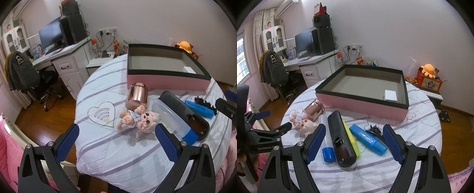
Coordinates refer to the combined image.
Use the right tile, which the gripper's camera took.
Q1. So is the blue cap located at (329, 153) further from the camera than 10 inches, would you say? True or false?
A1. false

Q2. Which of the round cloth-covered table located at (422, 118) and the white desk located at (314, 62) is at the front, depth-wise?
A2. the round cloth-covered table

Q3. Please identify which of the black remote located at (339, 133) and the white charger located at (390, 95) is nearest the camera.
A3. the black remote

